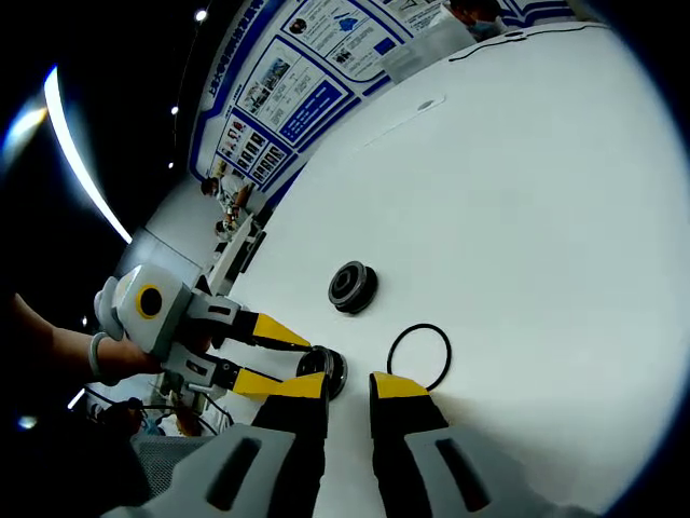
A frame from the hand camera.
Tell me the distance from the viewpoint to point (450, 189). Roughly is fine. Reply in plain English.
About 7 inches.
What's the depth of point (299, 157) in this frame? Roughly is fine. Reply in plain English.
About 103 inches from the camera.
which one is more distant point (303, 137) or point (380, 95)
Reply in plain English.
Point (303, 137) is the farther one.
depth of point (386, 186)
Roughly is fine. Reply in plain English.
About 11 inches.
Measure the straight-line distance from point (299, 157) to point (450, 189). Roughly is fine. Reply in plain English.
I'd say 113 inches.
what depth is point (292, 309) at
Roughly is fine. Reply in plain English.
It's roughly 11 inches from the lens.
Please estimate how far point (303, 137) lies from point (380, 95). Roughly is fine. Reply in plain English.
Estimated: 41 inches.
Taking depth into account, what's the distance between point (386, 186) and point (423, 151)? Roughly is fine. Reply in plain English.
Around 3 inches, point to point.
